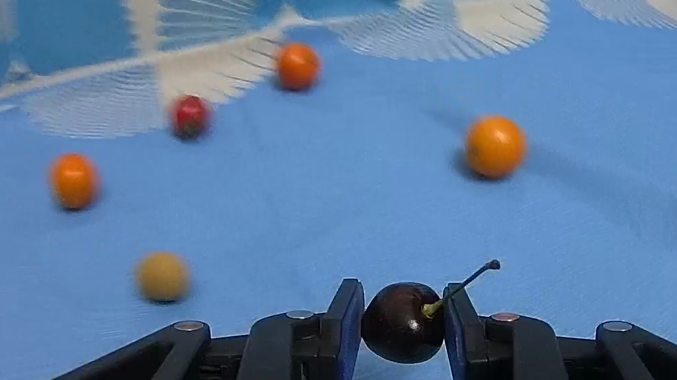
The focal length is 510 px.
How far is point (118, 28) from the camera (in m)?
0.438
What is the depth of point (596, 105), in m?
0.385
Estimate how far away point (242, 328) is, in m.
0.218
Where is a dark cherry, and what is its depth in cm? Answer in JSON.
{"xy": [395, 328], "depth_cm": 13.0}
